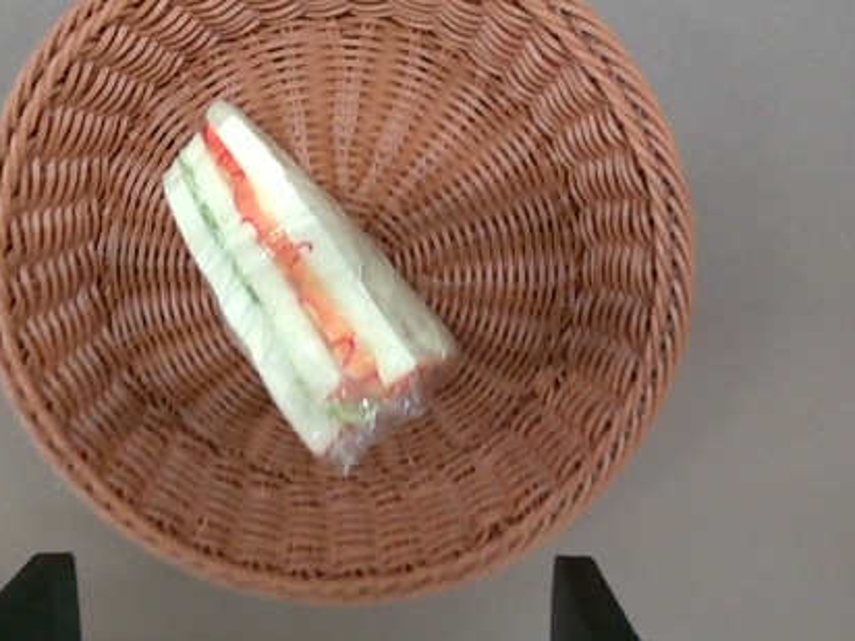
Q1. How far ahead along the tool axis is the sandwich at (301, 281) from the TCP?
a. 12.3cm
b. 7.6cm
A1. a

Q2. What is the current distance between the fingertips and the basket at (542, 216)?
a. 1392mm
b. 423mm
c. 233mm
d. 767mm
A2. c

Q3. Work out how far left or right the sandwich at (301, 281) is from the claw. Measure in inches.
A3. 0.6in to the left.

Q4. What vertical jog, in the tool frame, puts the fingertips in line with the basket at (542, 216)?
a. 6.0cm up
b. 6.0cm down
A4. a

